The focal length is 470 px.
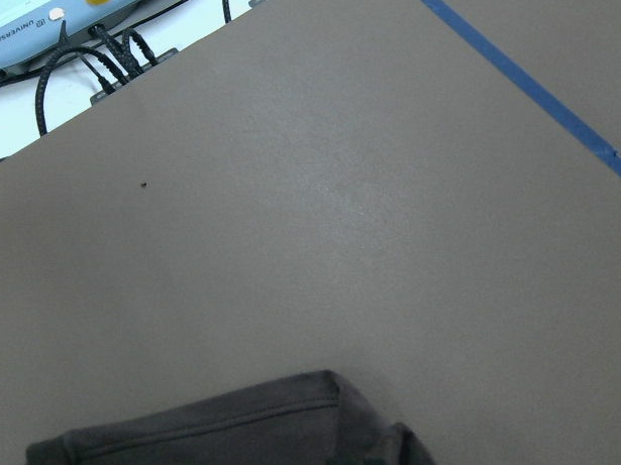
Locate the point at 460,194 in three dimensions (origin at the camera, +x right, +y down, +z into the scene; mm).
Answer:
(80, -20, 248)

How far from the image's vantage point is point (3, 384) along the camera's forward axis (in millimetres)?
247

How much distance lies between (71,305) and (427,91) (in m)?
0.24

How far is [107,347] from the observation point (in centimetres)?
24.6

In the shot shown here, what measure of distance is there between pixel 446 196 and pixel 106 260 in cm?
19.3

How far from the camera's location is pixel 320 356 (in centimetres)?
22.5

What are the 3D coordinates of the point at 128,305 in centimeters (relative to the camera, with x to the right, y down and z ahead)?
(-9.8, 3.9, 25.3)

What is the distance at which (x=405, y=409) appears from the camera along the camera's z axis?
0.21 metres

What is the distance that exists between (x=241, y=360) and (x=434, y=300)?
3.92 inches

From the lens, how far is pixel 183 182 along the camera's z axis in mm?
280

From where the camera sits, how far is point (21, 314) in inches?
10.31

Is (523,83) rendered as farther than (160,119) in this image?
No

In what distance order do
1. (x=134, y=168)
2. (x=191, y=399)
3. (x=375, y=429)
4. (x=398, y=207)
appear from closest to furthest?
(x=375, y=429), (x=191, y=399), (x=398, y=207), (x=134, y=168)

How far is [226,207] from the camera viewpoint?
0.880 ft

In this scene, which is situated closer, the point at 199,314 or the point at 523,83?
the point at 199,314

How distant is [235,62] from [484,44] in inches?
6.22

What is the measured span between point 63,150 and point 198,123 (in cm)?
9.2

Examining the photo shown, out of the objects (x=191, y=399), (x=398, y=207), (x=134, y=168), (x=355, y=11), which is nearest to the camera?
(x=191, y=399)

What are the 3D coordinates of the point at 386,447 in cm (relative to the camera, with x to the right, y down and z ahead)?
(3.2, 9.2, 19.8)

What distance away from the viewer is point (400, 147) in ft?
0.87

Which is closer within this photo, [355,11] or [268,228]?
[268,228]

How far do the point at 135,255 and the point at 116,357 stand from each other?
0.06 meters

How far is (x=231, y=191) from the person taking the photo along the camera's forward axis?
27.2cm
